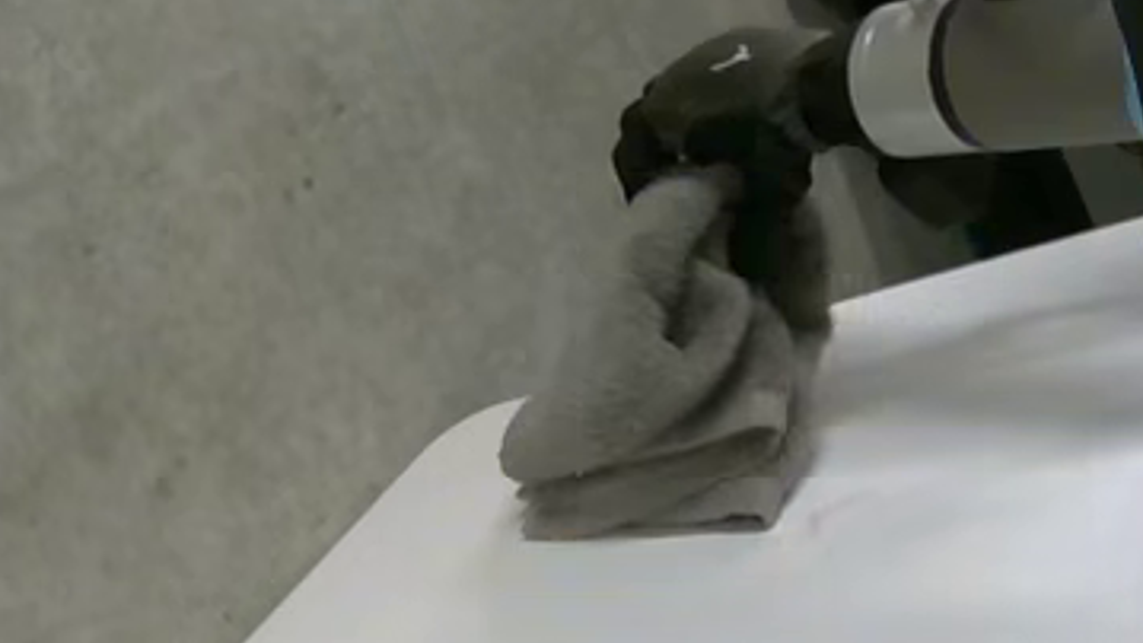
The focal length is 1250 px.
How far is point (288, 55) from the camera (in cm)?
92.4
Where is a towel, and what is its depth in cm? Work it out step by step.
Pixel: (663, 421)
Endpoints: (614, 532), (777, 204)
Apparent span = sqrt((777 - 614)**2 + (532 - 204)**2) = 366 px
True span ~ 18.3 cm
Depth = focal length * true span / apparent span = 1250 * 18.3 / 366 = 62.5 cm
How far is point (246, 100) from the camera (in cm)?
88.1
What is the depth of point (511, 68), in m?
1.142
